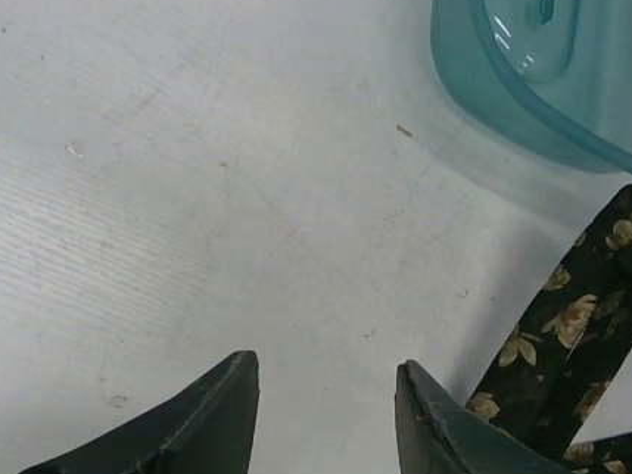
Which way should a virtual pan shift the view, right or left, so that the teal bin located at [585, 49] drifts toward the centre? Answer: right
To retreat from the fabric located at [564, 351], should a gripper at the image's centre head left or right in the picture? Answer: left
